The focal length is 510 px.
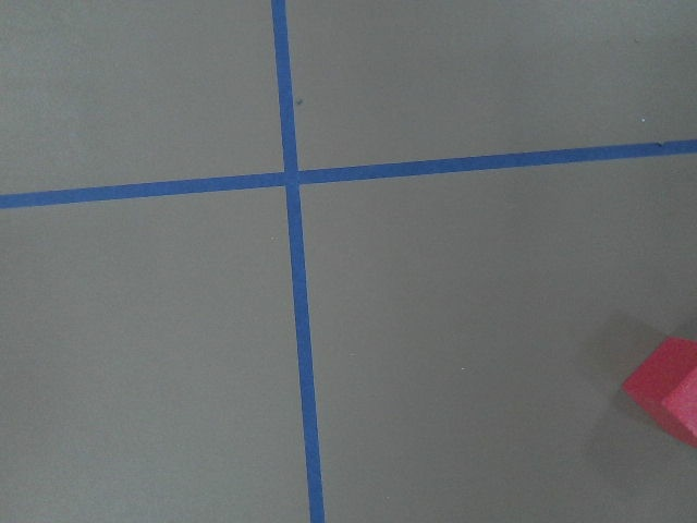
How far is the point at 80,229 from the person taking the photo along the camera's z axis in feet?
1.211

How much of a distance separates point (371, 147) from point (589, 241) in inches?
6.73

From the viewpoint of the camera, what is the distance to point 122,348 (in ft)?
1.204

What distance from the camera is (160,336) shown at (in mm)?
367

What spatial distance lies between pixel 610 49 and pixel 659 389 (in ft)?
0.791

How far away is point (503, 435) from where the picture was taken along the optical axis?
14.26 inches

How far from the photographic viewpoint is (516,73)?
36.7 cm

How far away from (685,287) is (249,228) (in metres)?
0.317

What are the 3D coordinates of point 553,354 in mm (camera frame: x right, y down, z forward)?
(147, 65, 363)

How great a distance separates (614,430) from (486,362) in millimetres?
104

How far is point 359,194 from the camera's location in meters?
0.367

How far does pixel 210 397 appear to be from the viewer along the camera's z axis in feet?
1.199

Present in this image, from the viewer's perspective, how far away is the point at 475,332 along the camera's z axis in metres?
0.364

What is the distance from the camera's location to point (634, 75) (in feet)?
1.202

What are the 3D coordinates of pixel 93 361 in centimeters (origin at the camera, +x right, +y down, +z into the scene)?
(-18.6, 7.1, 36.7)

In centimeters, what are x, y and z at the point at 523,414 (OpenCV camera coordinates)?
(12.5, 10.8, 36.2)

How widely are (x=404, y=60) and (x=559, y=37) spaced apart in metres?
0.114

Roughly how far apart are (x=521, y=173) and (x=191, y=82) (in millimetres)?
250
